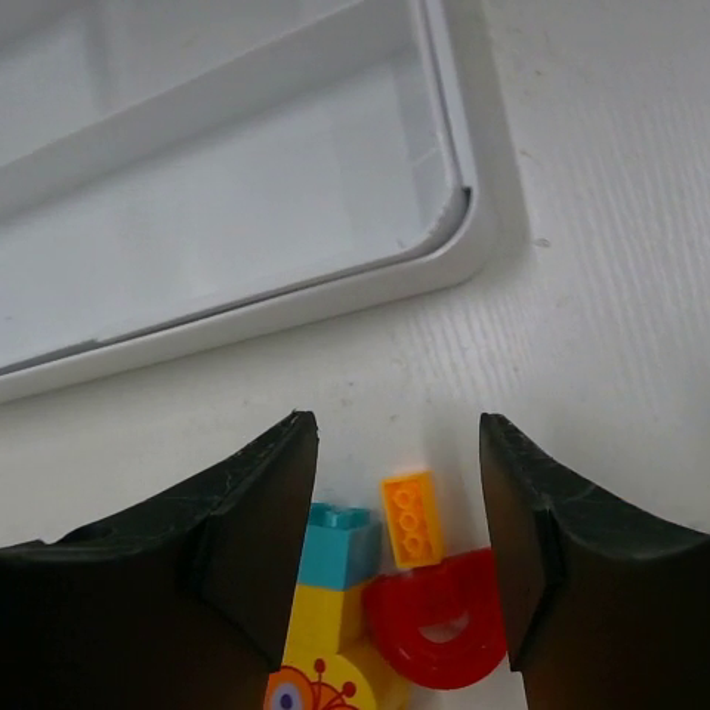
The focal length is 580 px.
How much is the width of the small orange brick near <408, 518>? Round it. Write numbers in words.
Two centimetres
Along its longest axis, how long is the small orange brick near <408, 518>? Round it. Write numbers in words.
Three centimetres
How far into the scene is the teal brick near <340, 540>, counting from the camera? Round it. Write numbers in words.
Nineteen centimetres
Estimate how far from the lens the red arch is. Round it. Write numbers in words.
Nineteen centimetres
